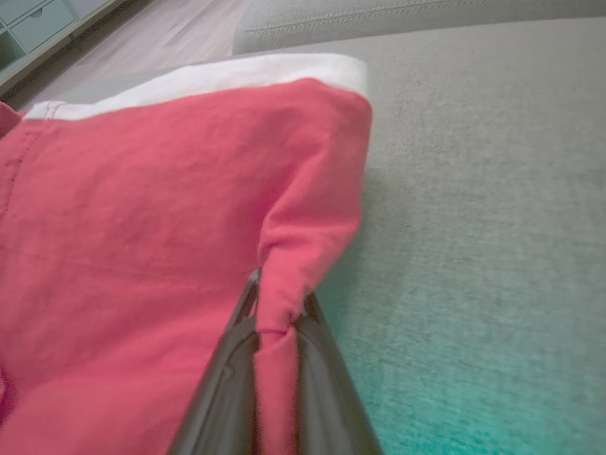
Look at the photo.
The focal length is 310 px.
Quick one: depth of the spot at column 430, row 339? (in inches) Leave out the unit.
4.0
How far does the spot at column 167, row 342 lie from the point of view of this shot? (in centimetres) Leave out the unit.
9.8
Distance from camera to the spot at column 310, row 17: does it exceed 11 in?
Yes.
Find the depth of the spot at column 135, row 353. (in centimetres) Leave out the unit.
9.7
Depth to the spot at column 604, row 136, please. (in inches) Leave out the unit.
5.4
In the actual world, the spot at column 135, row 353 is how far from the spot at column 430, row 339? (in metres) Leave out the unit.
0.098
